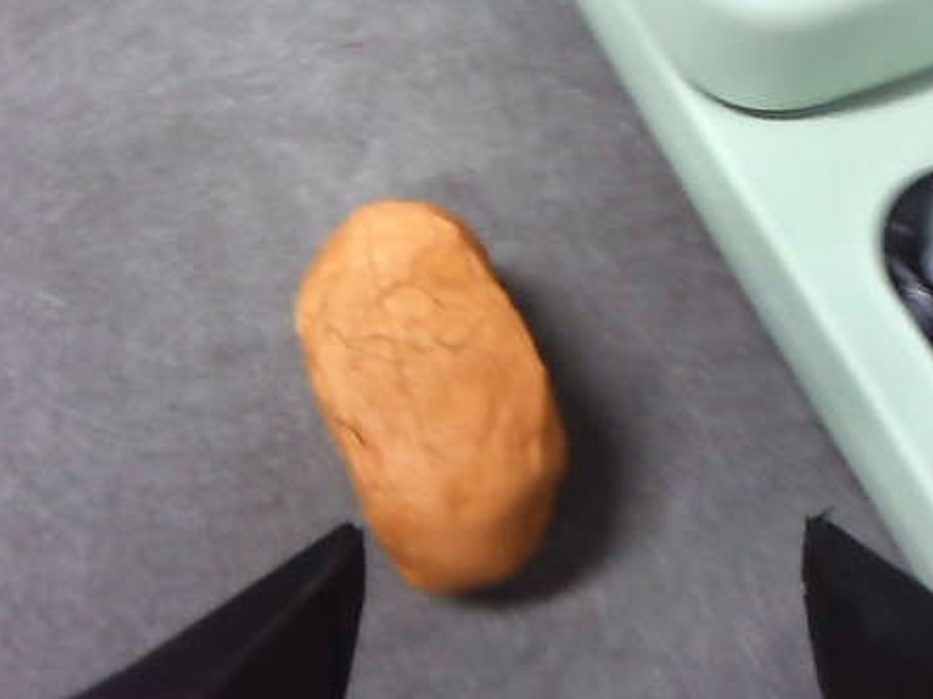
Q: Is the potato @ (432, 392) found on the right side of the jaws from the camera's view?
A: Nope.
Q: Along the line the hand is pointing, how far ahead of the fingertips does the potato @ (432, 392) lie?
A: 7.6 cm.
